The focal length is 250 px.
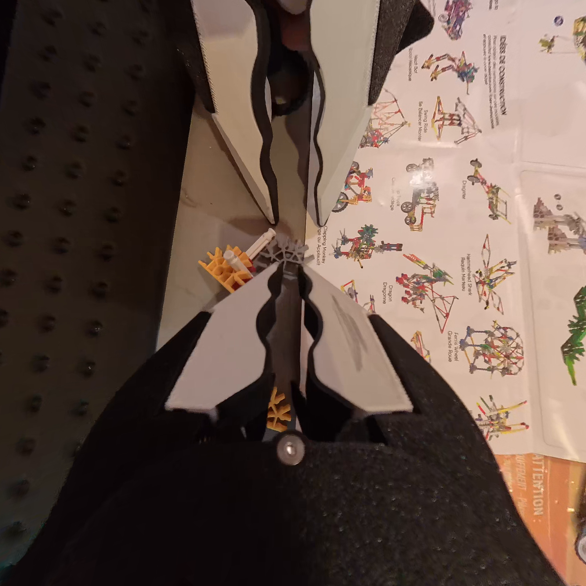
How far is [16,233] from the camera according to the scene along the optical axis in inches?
5.33

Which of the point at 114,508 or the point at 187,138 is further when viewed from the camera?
the point at 187,138

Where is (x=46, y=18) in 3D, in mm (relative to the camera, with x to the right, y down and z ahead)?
(-142, -158, 141)

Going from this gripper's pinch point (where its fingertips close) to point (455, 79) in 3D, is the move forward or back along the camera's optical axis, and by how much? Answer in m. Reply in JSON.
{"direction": "forward", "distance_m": 0.020}

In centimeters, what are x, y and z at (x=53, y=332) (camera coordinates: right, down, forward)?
(-13.1, 2.2, 13.4)

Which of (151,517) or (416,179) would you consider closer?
(151,517)

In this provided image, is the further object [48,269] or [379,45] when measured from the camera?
[48,269]

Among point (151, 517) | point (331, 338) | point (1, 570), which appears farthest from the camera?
point (1, 570)

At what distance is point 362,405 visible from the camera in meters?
0.064

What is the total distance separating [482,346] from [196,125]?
0.236m

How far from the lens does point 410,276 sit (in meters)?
0.161

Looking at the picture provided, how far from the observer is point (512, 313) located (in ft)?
0.513

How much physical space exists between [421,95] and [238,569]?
24.2 centimetres

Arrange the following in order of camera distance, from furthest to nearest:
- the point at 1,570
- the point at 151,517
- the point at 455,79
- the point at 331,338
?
the point at 455,79, the point at 1,570, the point at 331,338, the point at 151,517

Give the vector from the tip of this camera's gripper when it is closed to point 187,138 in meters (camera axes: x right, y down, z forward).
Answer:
(-0.071, -0.089, 0.013)

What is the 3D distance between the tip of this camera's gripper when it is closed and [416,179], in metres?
0.103

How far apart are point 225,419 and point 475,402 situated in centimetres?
15.9

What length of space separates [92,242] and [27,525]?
15.2 centimetres

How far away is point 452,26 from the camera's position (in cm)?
17.6

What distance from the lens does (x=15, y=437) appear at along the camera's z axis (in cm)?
13.0

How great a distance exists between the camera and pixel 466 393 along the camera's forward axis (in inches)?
5.93

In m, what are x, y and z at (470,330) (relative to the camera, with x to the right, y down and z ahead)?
(0.112, 0.024, 0.155)

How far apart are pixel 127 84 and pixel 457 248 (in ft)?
0.745

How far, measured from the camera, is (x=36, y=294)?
0.442ft

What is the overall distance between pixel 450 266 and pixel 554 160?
11.3 cm

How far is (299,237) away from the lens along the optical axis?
0.166m

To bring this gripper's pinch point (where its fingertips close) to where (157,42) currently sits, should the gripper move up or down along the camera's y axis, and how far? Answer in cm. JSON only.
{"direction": "up", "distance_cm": 13.6}
